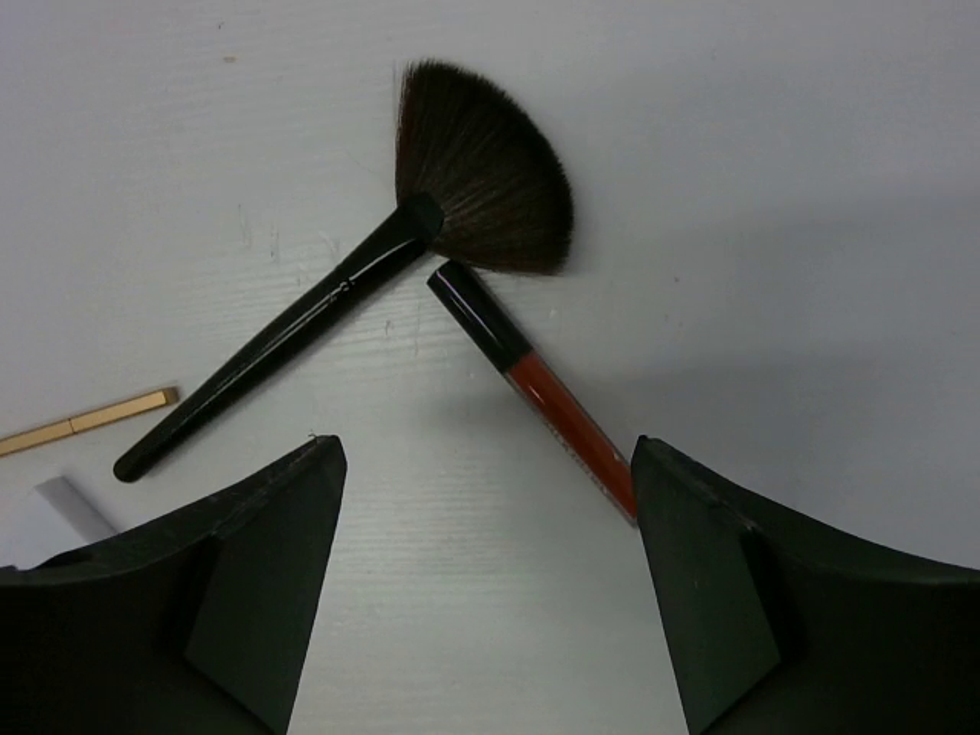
the fan brush at 354,293 distance from fingertips: 78 mm.
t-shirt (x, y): T-shirt not found.
the red tube forward distance from tips along the gripper's axis: 36 mm.
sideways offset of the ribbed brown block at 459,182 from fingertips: No ribbed brown block visible.
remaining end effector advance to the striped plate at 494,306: No striped plate in view.
